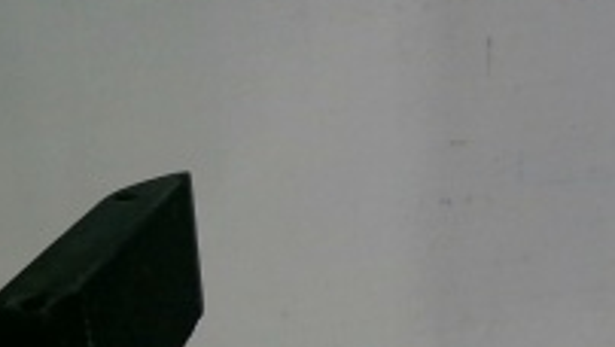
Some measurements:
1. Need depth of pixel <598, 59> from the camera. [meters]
0.270
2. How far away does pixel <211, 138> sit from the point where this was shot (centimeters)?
28.8
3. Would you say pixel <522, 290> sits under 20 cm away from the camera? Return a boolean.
False
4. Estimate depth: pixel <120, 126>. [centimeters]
28.8
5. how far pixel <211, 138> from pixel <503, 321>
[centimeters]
16.0
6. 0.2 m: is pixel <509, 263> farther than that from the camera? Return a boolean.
True
